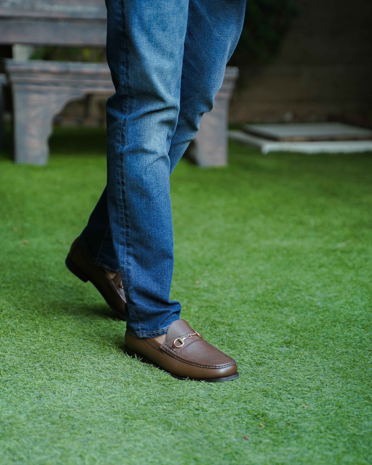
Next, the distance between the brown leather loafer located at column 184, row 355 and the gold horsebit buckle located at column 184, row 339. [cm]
~3.8cm
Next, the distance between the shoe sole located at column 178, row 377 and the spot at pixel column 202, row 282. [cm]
~56.9cm
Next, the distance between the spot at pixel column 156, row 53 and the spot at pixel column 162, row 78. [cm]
~5.1cm
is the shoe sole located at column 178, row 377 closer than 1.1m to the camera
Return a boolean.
false
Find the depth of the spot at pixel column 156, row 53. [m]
1.499m, roughly.
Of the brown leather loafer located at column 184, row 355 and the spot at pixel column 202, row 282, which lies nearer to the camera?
The brown leather loafer located at column 184, row 355 is closer to the camera.
